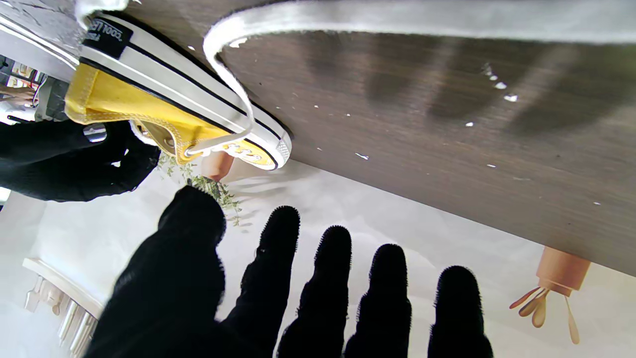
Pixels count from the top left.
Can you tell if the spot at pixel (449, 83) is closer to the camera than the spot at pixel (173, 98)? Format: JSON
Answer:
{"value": true}
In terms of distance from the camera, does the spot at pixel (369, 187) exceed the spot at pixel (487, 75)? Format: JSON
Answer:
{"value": true}
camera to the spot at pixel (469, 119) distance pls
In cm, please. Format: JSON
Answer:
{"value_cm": 12.7}
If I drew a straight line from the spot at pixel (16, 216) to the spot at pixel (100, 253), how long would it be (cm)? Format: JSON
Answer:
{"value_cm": 34.5}
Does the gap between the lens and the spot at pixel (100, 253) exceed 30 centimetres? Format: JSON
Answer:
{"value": true}
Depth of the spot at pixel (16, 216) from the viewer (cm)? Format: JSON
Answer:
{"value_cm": 80.2}
